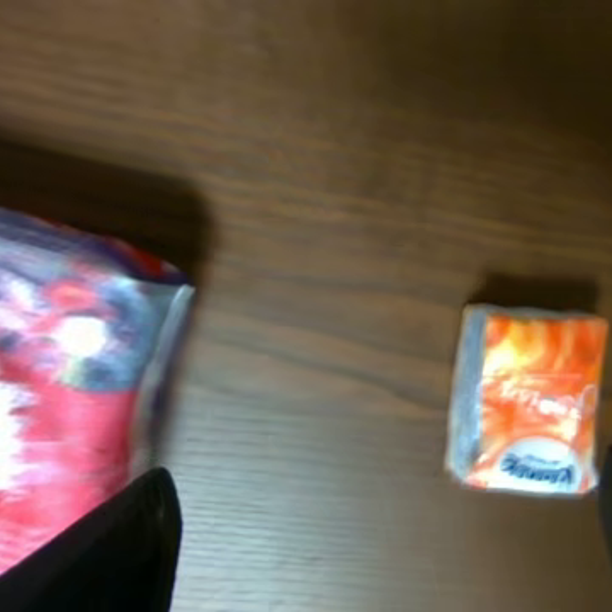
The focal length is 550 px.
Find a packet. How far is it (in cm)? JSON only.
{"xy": [531, 351], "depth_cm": 21.1}
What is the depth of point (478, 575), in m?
0.254
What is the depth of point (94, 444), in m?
0.177
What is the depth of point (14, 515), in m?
0.172
